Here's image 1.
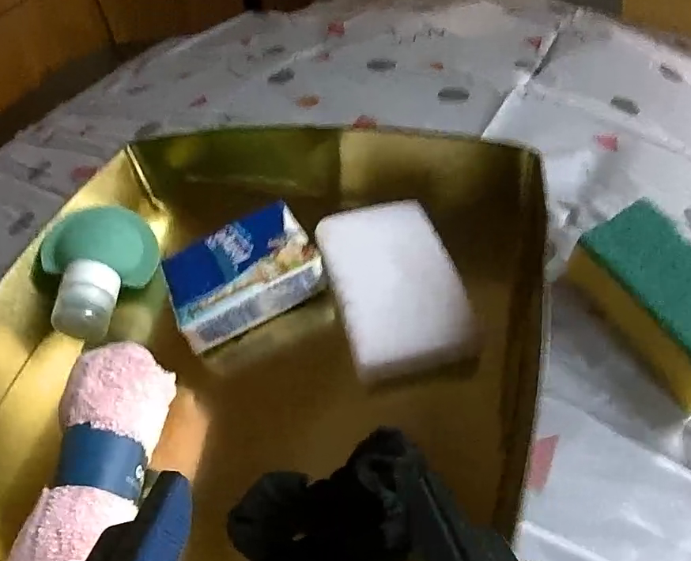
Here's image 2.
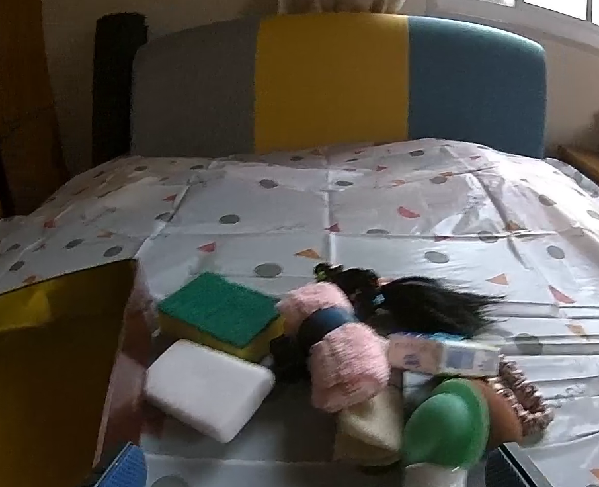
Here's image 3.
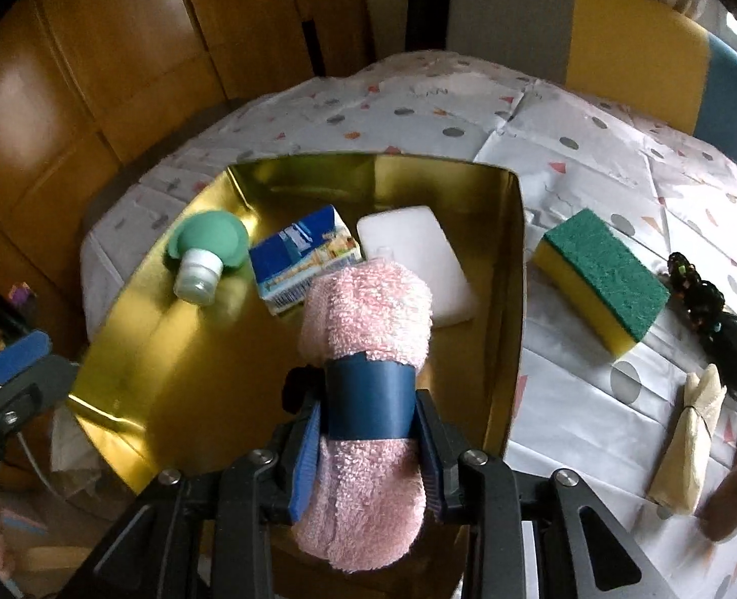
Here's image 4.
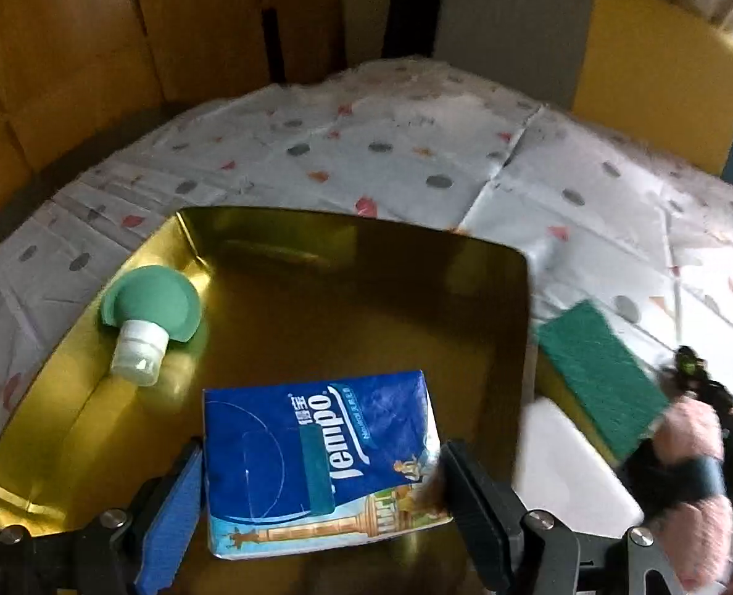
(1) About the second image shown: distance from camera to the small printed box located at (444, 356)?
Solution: Close to 9.5 inches.
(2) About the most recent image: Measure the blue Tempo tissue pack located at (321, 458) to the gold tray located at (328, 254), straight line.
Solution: It's about 8.1 inches.
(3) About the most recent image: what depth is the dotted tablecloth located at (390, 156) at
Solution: The depth is 16.7 inches.
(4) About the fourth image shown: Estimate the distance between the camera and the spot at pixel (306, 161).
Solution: Its depth is about 16.6 inches.
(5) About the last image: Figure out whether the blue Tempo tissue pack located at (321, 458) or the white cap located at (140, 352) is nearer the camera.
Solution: The blue Tempo tissue pack is closest.
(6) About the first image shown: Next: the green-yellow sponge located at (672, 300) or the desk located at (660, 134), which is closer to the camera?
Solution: It looks like the green-yellow sponge is nearer.
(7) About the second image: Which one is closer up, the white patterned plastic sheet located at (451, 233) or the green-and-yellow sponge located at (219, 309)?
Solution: The green-and-yellow sponge sits closer.
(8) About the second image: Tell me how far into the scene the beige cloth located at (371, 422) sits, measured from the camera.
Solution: 9.0 inches or so.
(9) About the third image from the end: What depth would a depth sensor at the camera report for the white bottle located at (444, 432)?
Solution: Its depth is about 7.7 inches.
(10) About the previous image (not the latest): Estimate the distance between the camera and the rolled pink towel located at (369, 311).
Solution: Depth: 4.4 inches.
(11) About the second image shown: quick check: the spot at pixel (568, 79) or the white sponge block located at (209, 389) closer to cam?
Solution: The white sponge block located at (209, 389) sits closer.
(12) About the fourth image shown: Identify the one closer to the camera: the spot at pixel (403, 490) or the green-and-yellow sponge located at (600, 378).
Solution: Should be the spot at pixel (403, 490).
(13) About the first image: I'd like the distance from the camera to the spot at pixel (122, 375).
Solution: I'd estimate 7.5 inches.
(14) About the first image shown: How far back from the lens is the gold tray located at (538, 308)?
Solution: 7.0 inches from the camera.
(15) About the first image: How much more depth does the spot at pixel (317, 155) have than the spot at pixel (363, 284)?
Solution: My estimate is 2.7 inches.
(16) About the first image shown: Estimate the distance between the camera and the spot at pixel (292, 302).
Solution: Somewhere near 9.5 inches.
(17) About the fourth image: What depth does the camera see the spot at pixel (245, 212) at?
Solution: About 11.1 inches.
